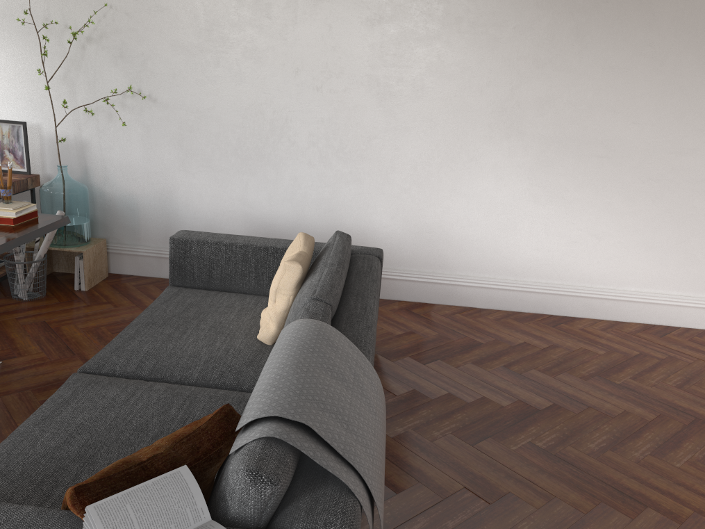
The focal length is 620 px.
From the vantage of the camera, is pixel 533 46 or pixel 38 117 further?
pixel 38 117

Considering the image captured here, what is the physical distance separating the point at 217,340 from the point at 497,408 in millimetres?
1495

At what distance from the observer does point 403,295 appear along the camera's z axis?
4.69 meters

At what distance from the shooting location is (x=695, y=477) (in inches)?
109

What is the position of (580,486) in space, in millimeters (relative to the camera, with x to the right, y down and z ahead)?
(982, 958, 2635)

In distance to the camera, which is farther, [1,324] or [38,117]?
[38,117]

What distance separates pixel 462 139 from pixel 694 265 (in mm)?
1938

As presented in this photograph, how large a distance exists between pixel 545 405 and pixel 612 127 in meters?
2.08

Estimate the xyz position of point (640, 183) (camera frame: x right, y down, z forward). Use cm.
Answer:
(203, -57, 435)

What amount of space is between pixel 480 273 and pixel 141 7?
304 centimetres

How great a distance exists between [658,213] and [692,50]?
109 cm

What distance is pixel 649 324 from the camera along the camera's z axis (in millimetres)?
4599

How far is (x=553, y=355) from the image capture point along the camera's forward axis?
393 cm

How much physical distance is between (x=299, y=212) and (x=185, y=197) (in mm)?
859

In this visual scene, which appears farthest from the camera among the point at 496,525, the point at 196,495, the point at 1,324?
the point at 1,324

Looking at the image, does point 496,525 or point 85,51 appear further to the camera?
point 85,51

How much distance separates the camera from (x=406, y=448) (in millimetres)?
2810

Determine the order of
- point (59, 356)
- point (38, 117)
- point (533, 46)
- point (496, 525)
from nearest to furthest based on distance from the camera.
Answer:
point (496, 525) → point (59, 356) → point (533, 46) → point (38, 117)

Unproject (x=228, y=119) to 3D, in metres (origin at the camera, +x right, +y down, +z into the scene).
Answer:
(-0.88, -1.03, 4.41)

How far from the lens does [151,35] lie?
428 cm

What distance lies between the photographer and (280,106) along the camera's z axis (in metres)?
4.36

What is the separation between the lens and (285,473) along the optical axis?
54.4 inches

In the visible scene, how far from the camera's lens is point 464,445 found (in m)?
2.87
